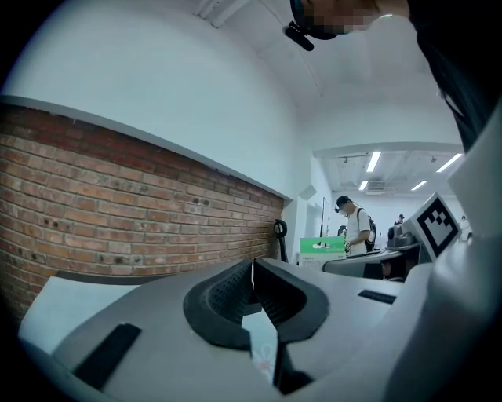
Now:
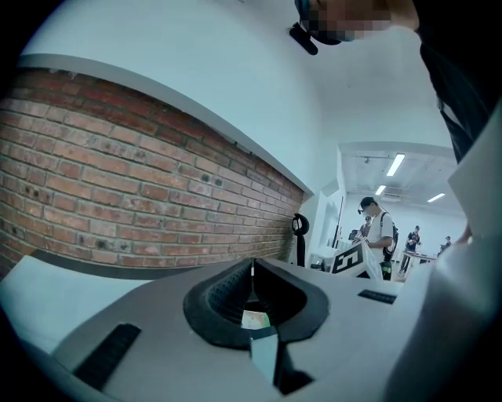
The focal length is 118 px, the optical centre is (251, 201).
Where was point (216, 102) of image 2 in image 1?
[198, 143]
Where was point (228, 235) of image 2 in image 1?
[218, 243]
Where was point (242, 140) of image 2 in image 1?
[223, 168]
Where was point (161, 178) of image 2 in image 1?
[162, 205]
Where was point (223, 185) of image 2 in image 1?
[210, 204]
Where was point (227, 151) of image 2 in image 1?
[211, 177]
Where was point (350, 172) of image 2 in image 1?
[332, 172]
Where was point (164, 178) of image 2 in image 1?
[164, 205]
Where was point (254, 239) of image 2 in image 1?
[241, 244]
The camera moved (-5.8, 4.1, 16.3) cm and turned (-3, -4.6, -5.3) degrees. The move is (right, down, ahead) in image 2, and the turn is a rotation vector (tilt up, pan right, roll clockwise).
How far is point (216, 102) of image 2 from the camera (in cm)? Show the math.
Same point in image 1: (198, 143)
Lens distortion: too large to triangulate
Depth: about 36.1 cm
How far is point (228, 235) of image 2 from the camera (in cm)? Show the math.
Same point in image 1: (218, 243)
Lens distortion: small
Without the rotation = (218, 243) rotated by (3, 4.6, 5.3) degrees = (225, 233)
Disparity in x = 225 - 228 = -3 px, too small to triangulate
Depth: about 64.6 cm
